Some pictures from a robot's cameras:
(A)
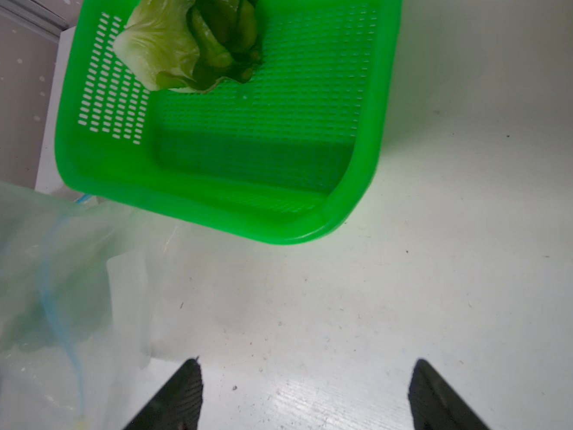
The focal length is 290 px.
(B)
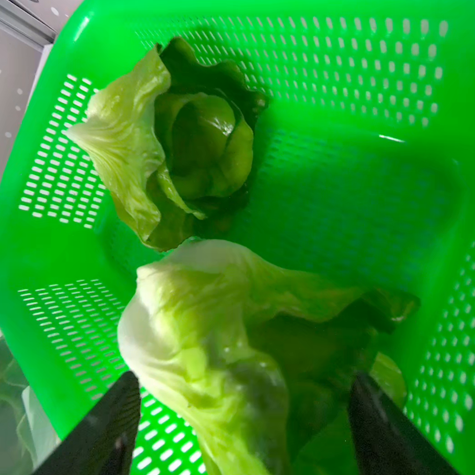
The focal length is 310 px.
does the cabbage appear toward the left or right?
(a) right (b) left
(b)
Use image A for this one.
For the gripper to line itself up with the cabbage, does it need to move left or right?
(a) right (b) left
(b)
